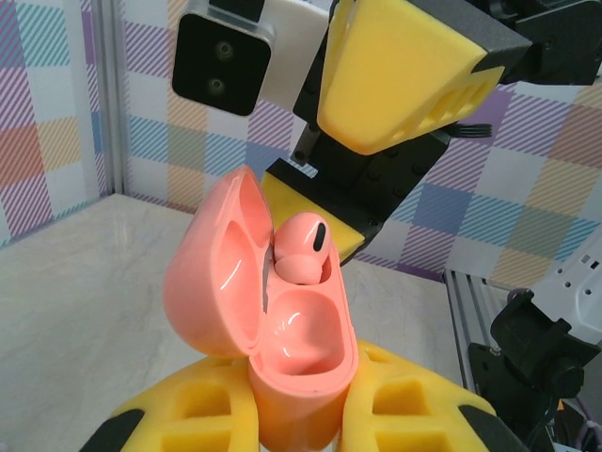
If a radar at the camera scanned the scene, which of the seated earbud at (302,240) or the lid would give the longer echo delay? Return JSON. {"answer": "the seated earbud"}
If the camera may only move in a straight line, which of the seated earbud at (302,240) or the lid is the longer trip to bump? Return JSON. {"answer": "the seated earbud"}
